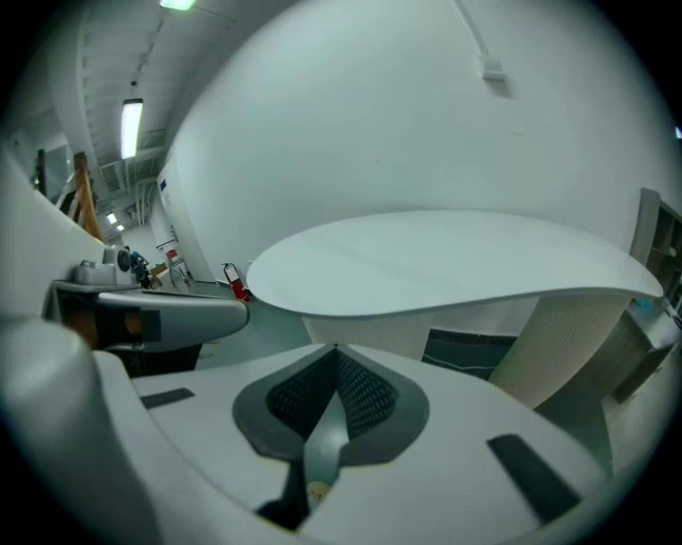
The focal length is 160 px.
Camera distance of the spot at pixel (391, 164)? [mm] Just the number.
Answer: 590
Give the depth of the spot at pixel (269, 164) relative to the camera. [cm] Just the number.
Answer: 82.8
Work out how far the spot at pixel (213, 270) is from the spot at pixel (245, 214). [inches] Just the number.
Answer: 59.0
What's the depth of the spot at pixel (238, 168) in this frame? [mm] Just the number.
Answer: 941
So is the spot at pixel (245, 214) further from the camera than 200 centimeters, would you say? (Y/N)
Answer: N
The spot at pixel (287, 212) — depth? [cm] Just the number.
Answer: 94.2
